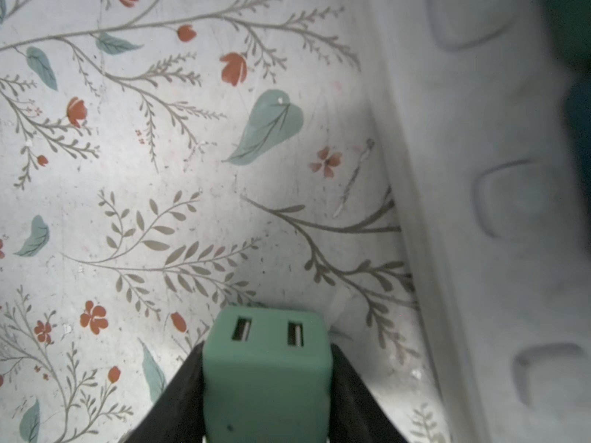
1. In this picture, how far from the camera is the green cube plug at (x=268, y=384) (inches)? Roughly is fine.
3 in
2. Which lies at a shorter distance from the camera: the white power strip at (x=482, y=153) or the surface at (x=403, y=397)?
the white power strip at (x=482, y=153)
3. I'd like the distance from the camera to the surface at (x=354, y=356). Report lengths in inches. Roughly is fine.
4 in
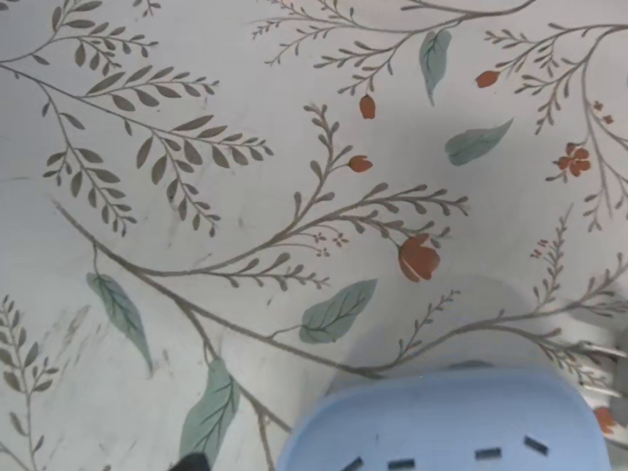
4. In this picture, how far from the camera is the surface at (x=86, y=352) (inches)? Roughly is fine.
8 in
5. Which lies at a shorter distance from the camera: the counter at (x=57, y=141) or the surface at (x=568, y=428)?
the surface at (x=568, y=428)
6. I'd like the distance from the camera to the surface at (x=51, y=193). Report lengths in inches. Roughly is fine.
9 in
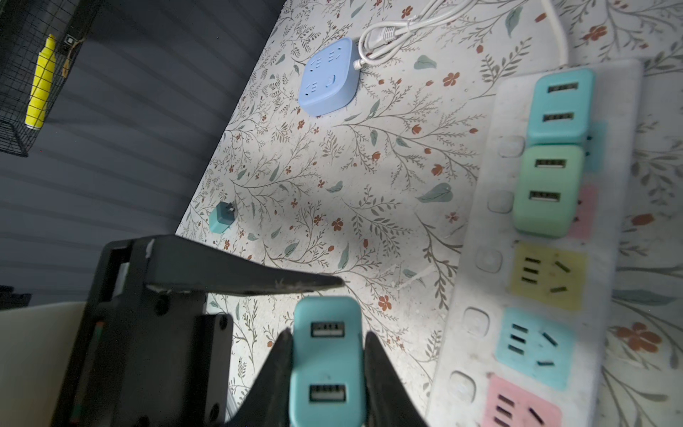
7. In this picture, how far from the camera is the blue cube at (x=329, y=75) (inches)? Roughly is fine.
14 in
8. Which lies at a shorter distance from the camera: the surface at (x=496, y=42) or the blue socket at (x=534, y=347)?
the blue socket at (x=534, y=347)
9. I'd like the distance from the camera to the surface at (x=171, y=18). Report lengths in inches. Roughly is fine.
20 in
